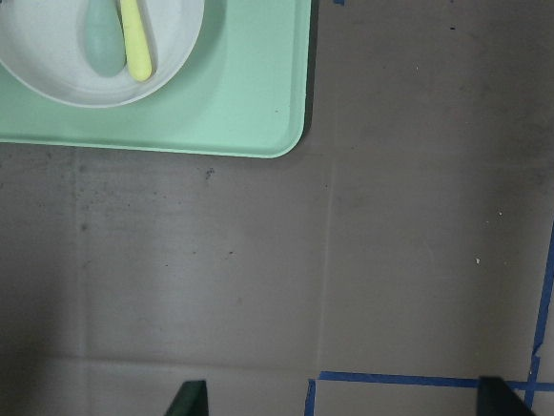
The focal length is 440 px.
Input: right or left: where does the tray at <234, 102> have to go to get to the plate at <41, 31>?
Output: left
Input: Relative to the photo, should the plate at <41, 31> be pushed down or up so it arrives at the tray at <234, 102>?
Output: down
